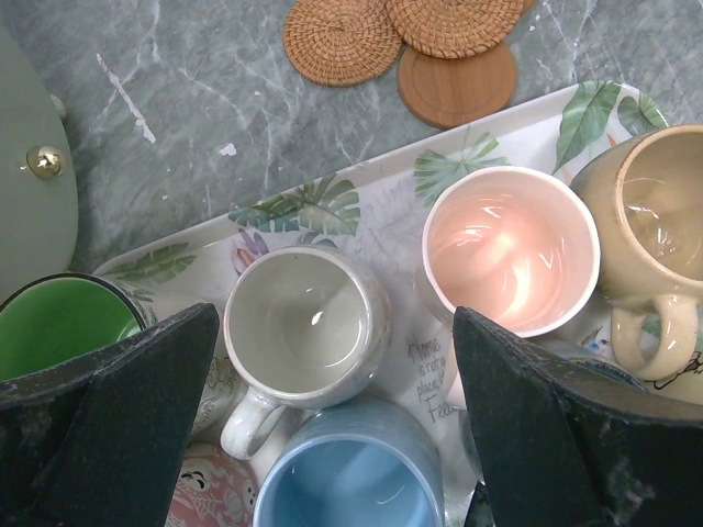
> Given that the tray near column 367, row 209 won't move, must the tan cup near column 640, row 189 go left or right to reach it?
left
> Will the fingertips stop short of the tan cup near column 640, row 189 if the gripper is pushed forward 0.2 m? Return a boolean.
false
